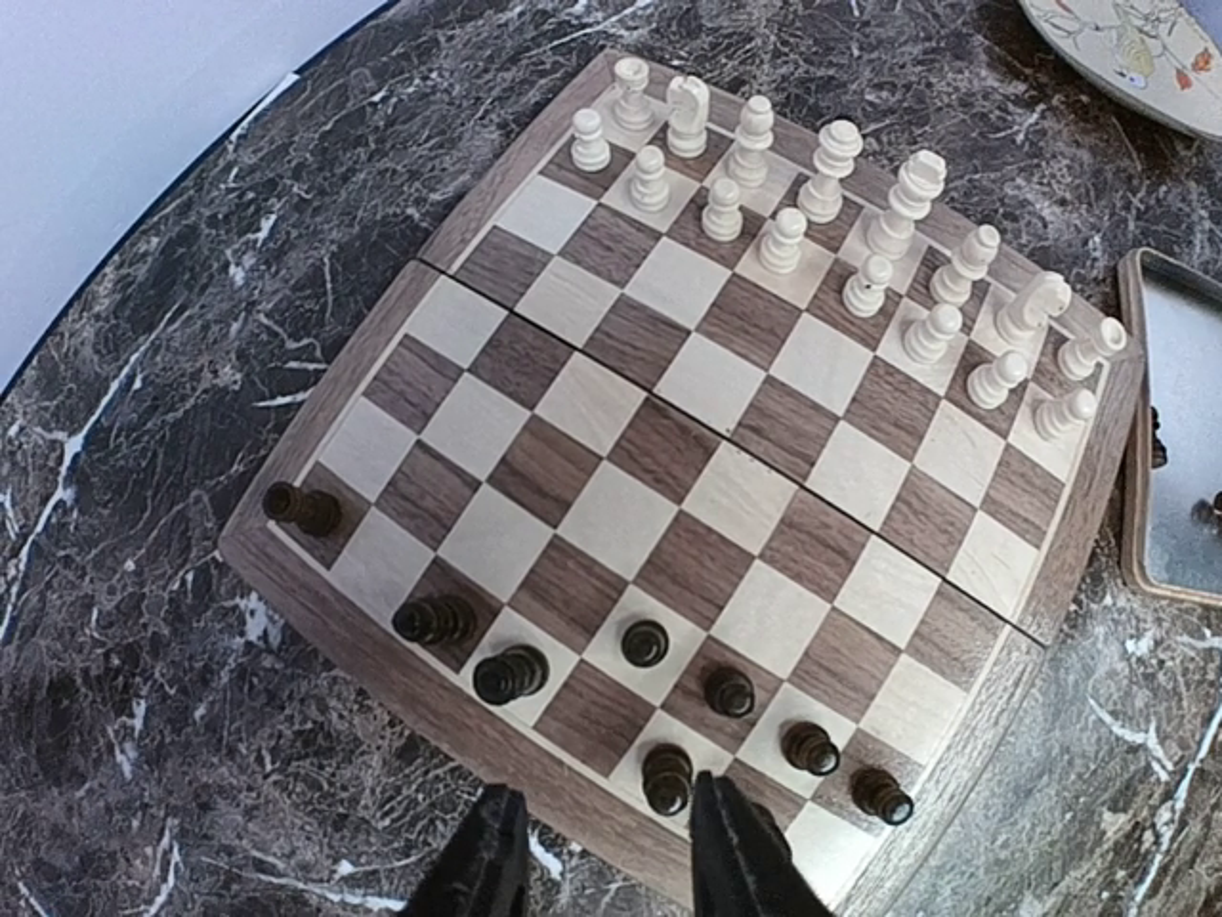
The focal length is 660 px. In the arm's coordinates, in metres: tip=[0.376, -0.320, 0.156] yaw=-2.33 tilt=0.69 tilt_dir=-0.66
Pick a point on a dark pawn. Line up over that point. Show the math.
Dark pawn: pixel (312, 511)
Spot straight below the gripper: (637, 719)
Offset right in the image ≈ -0.111 m
Offset up in the image ≈ 0.069 m
Image right, in the arm's axes = (cos(yaw), sin(yaw)) = (cos(-2.33), sin(-2.33)) = (-0.688, -0.725)
Image up, in the arm's axes = (-sin(yaw), cos(yaw)) = (0.725, -0.688)
Move = offset right × image right + offset up × image up = -0.111 × (-0.688, -0.725) + 0.069 × (0.725, -0.688) = (0.126, 0.033) m
New position = tip + move = (0.376, -0.320) + (0.126, 0.033) = (0.502, -0.287) m
Distance to move = √(0.126² + 0.033²) = 0.130 m
Already lined up (within 0.02 m)? 0.130 ≥ 0.02, so no
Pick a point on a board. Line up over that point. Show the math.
Board: pixel (592, 425)
Spot straight below the gripper: (637, 719)
Offset right in the image ≈ -0.014 m
Offset up in the image ≈ 0.100 m
Image right, in the arm's axes = (cos(yaw), sin(yaw)) = (cos(-2.33), sin(-2.33)) = (-0.688, -0.725)
Image up, in the arm's axes = (-sin(yaw), cos(yaw)) = (0.725, -0.688)
Move = offset right × image right + offset up × image up = -0.014 × (-0.688, -0.725) + 0.100 × (0.725, -0.688) = (0.082, -0.059) m
New position = tip + move = (0.376, -0.320) + (0.082, -0.059) = (0.458, -0.379) m
Distance to move = √(0.082² + (-0.059)²) = 0.101 m
Already lined up (within 0.02 m)? 0.101 ≥ 0.02, so no
